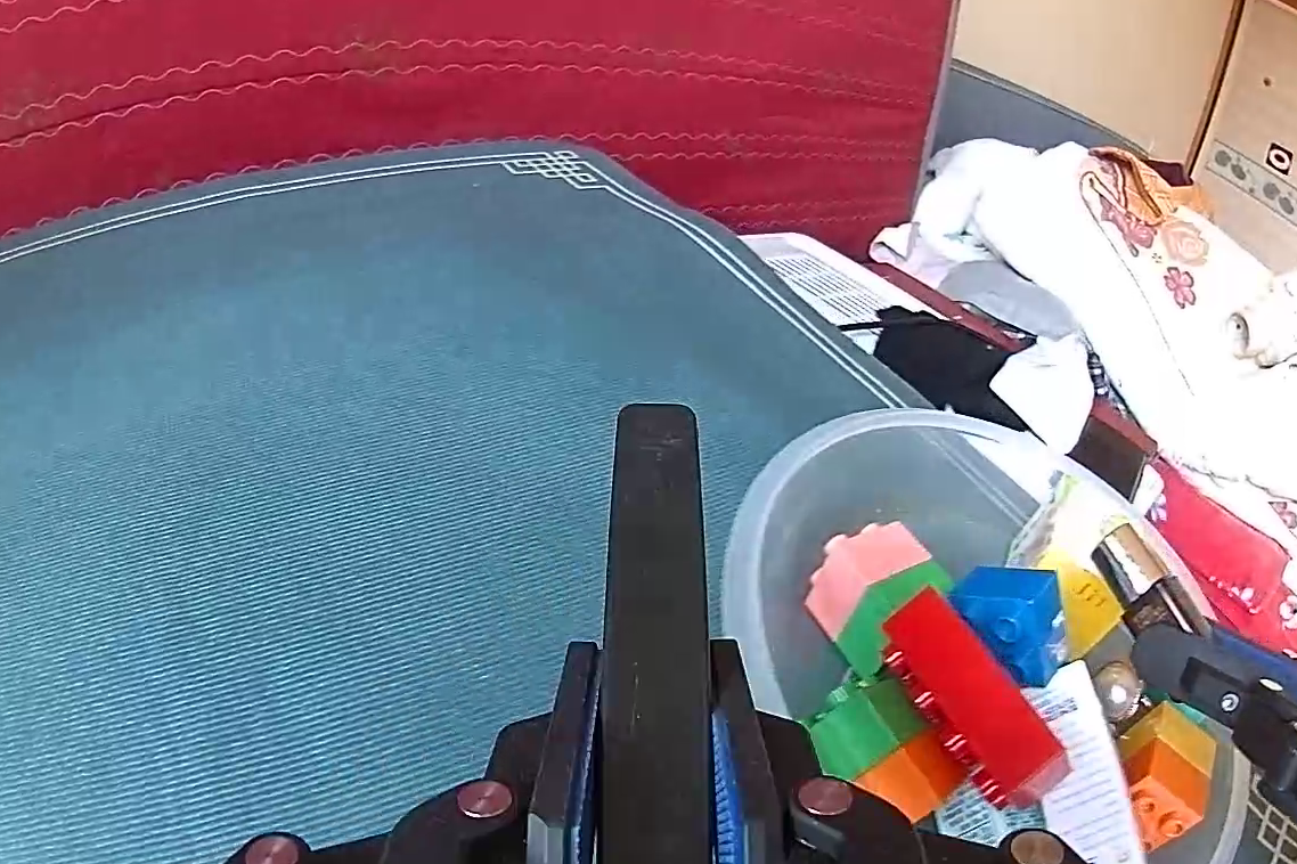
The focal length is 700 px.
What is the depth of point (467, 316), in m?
0.34
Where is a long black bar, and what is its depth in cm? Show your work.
Location: (658, 691)
Endpoints: (603, 688), (709, 688)
Apparent size = 709 − 603 = 106 px
Physical size ≈ 1.6 cm
Depth = focal length × physical size / apparent size = 700 × 1.6 / 106 = 10.6 cm
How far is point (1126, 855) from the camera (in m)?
0.13
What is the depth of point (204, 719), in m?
0.17
